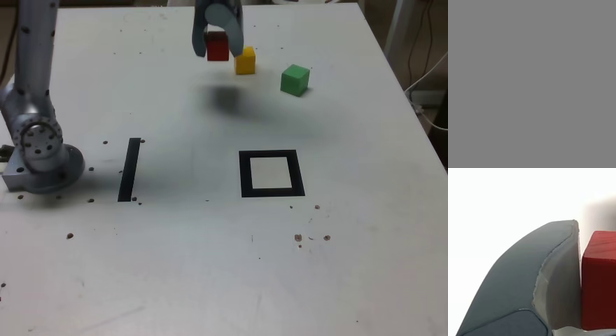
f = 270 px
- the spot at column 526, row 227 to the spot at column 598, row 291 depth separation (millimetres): 139
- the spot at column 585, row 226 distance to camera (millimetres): 231
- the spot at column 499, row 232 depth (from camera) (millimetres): 263
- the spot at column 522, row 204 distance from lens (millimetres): 243
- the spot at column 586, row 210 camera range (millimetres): 225
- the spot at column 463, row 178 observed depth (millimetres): 253
